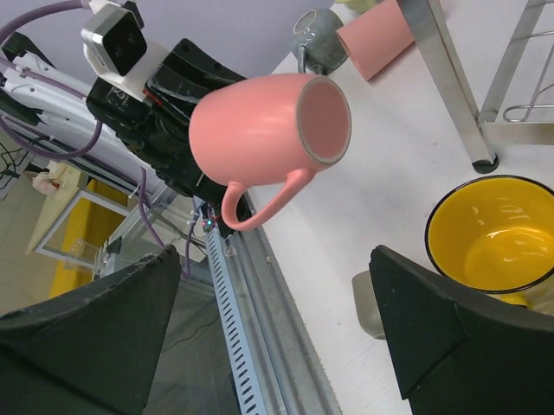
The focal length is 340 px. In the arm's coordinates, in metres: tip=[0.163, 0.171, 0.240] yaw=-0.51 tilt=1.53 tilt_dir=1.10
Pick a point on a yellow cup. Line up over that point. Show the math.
Yellow cup: pixel (489, 231)
Spot straight below the gripper: (451, 347)
Gap right in the image ≈ 0.063 m
Gap up in the image ≈ 0.086 m
Image right, in the arm's axes = (cos(yaw), sin(yaw)) = (cos(-0.51), sin(-0.51)) = (0.873, -0.488)
Image up, in the arm's axes = (-sin(yaw), cos(yaw)) = (0.488, 0.873)
Move = gap right × image right + gap up × image up = 0.063 × (0.873, -0.488) + 0.086 × (0.488, 0.873) = (0.097, 0.044) m
New position = tip + move = (0.163, 0.171) + (0.097, 0.044) = (0.260, 0.215) m
Length of the move = √(0.097² + 0.044²) = 0.107 m
Already lined up (within 0.02 m)? 0.107 ≥ 0.02, so no
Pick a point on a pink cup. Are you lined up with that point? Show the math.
Pink cup: pixel (273, 129)
Spot straight below the gripper: (451, 347)
Gap right in the image ≈ -0.007 m
Gap up in the image ≈ 0.090 m
Image right, in the arm's axes = (cos(yaw), sin(yaw)) = (cos(-0.51), sin(-0.51)) = (0.873, -0.488)
Image up, in the arm's axes = (-sin(yaw), cos(yaw)) = (0.488, 0.873)
Move = gap right × image right + gap up × image up = -0.007 × (0.873, -0.488) + 0.090 × (0.488, 0.873) = (0.038, 0.082) m
New position = tip + move = (0.163, 0.171) + (0.038, 0.082) = (0.201, 0.253) m
Length of the move = √(0.038² + 0.082²) = 0.090 m
Lined up (within 0.02 m)? 0.090 ≥ 0.02, so no
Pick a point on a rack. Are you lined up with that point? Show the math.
Rack: pixel (479, 129)
Spot straight below the gripper: (451, 347)
Gap right in the image ≈ 0.092 m
Gap up in the image ≈ 0.155 m
Image right, in the arm's axes = (cos(yaw), sin(yaw)) = (cos(-0.51), sin(-0.51)) = (0.873, -0.488)
Image up, in the arm's axes = (-sin(yaw), cos(yaw)) = (0.488, 0.873)
Move = gap right × image right + gap up × image up = 0.092 × (0.873, -0.488) + 0.155 × (0.488, 0.873) = (0.156, 0.090) m
New position = tip + move = (0.163, 0.171) + (0.156, 0.090) = (0.319, 0.261) m
Length of the move = √(0.156² + 0.090²) = 0.180 m
Lined up (within 0.02 m)? 0.180 ≥ 0.02, so no
